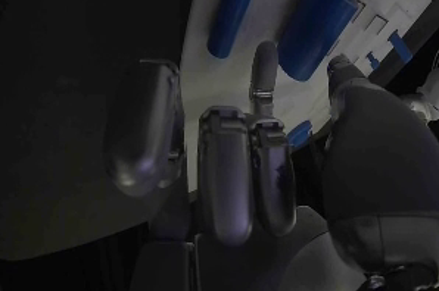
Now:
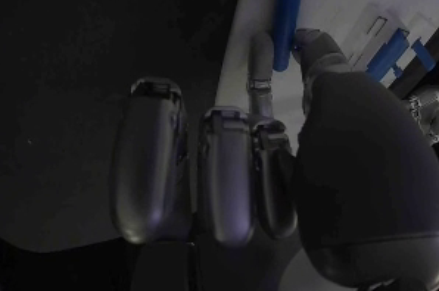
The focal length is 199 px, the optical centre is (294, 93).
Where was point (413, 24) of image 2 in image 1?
[391, 14]
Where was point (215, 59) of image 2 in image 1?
[178, 37]
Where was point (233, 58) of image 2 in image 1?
[197, 36]
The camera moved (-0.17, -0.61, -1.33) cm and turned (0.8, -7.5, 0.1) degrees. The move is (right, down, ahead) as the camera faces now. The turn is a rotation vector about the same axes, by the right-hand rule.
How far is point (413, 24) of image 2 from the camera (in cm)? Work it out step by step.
Same point in image 1: (391, 14)
Lens distortion: too large to triangulate
Depth by eye ≈ 22.8 cm
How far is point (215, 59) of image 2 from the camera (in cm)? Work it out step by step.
Same point in image 1: (178, 37)
Lens distortion: too large to triangulate
Depth by eye ≈ 12.1 cm
